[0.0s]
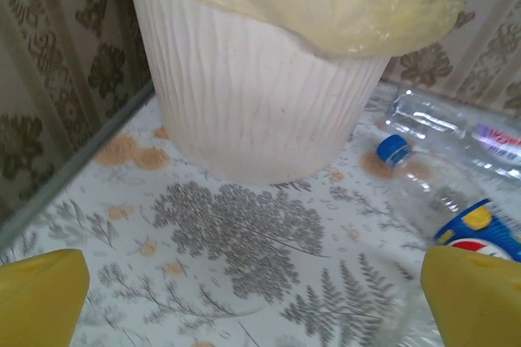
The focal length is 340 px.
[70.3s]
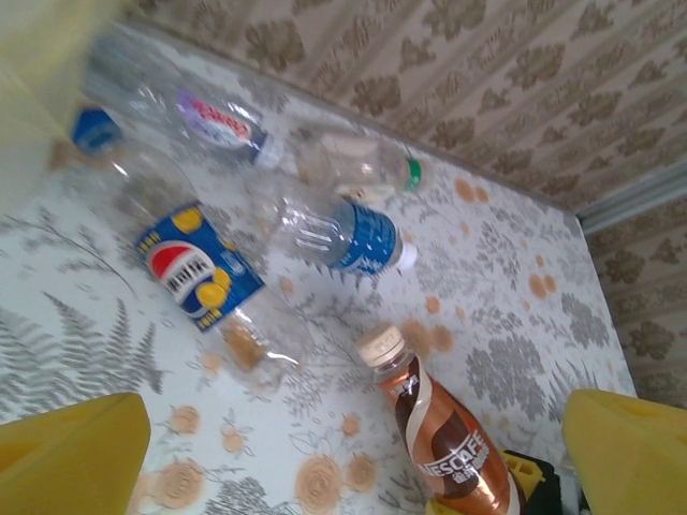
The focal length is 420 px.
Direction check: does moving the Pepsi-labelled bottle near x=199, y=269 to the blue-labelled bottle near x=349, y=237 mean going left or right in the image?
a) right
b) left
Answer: a
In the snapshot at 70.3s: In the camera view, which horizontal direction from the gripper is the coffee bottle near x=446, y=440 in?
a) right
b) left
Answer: a
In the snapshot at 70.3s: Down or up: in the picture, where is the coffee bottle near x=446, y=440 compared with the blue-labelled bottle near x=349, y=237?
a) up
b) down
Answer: b
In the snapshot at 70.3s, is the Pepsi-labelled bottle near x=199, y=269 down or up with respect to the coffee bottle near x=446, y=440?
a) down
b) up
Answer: b
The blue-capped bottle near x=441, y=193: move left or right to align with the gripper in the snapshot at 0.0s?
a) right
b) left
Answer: b
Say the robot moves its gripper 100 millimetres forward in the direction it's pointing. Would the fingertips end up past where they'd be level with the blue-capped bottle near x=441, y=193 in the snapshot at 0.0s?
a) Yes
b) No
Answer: b
